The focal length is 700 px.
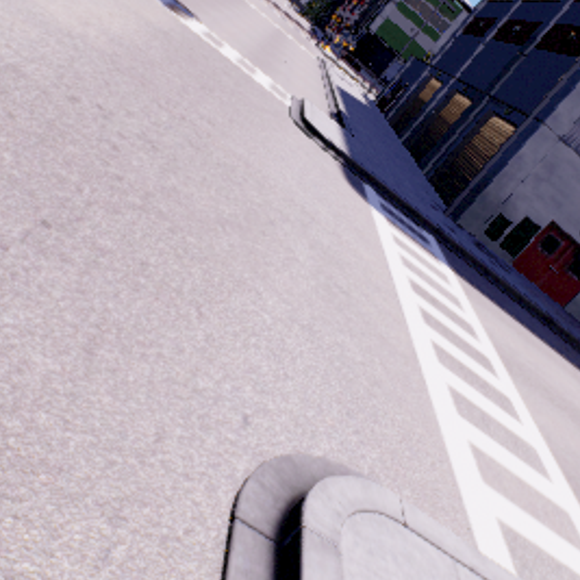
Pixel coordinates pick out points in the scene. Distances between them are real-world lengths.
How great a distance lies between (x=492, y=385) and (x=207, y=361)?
7.18m

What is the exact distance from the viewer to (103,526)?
4.29 m

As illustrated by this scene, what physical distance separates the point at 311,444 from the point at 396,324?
4931 millimetres

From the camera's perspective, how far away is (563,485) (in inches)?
412

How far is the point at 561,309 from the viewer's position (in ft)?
86.9

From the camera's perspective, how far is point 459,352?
12.4m

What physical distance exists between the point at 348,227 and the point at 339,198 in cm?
188

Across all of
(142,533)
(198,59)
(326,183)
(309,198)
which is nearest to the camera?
(142,533)

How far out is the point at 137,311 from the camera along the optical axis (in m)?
6.28

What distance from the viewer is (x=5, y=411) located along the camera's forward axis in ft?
14.6

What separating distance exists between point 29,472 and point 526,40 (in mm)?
33596

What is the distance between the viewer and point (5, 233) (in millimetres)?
5851

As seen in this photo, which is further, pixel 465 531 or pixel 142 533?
pixel 465 531

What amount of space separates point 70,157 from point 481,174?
63.2 ft

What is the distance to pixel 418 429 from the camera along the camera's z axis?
332 inches

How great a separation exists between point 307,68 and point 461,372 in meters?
32.0

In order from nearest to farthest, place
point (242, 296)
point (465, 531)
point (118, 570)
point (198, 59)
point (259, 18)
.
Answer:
point (118, 570) → point (465, 531) → point (242, 296) → point (198, 59) → point (259, 18)

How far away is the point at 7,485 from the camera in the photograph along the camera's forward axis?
4076mm

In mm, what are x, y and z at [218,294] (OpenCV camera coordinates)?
(-730, -6, 7633)

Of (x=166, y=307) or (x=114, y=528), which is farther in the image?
(x=166, y=307)

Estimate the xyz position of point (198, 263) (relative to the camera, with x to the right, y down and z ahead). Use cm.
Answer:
(-98, -34, 790)

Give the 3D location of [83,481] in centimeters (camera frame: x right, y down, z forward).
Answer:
(-118, 107, 445)

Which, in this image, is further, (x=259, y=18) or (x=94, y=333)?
(x=259, y=18)
